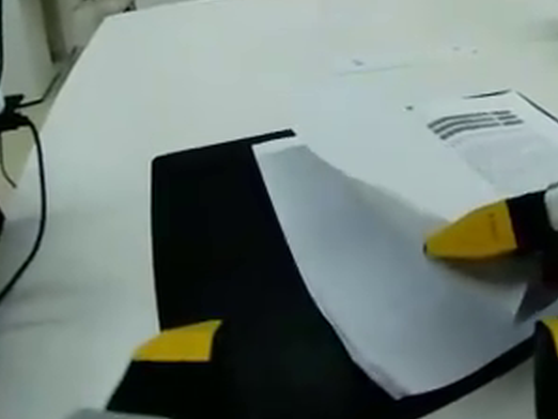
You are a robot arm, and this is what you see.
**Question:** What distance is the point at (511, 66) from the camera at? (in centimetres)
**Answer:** The range from the camera to the point at (511, 66) is 54.8 cm.

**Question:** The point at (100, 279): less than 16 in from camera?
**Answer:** Yes.

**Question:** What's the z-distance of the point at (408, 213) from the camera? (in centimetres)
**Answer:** Looking through the camera, the point at (408, 213) is about 32.0 cm away.

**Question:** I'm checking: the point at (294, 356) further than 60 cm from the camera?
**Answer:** No.

